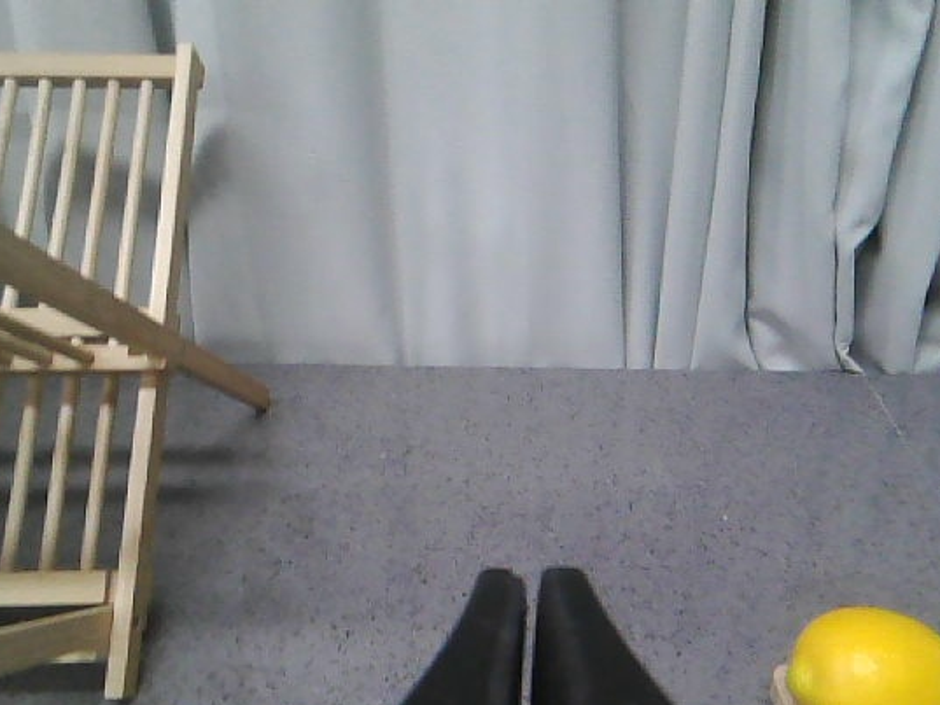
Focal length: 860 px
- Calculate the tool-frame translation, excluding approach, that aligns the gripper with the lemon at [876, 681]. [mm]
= 159 to the right / 192 down
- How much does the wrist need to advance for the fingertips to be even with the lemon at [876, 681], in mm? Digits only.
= 223
